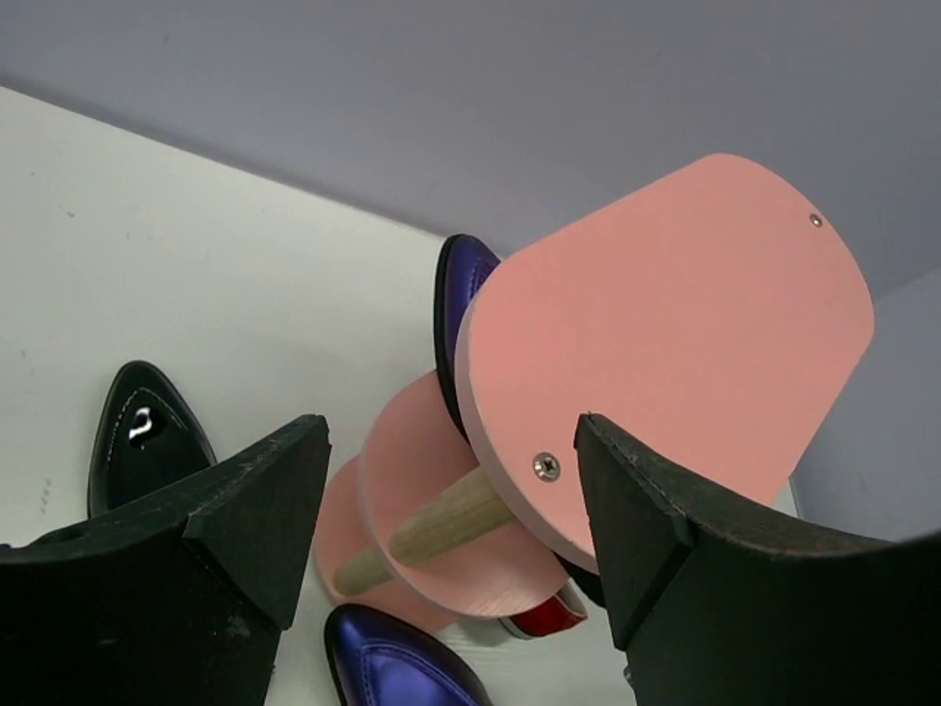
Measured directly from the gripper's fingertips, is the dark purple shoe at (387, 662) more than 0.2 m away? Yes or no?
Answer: Yes.
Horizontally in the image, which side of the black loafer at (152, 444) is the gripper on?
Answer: right
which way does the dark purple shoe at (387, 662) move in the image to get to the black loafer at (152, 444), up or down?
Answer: up
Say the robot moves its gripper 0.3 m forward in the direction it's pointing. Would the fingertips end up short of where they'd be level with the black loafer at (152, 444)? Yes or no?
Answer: No.
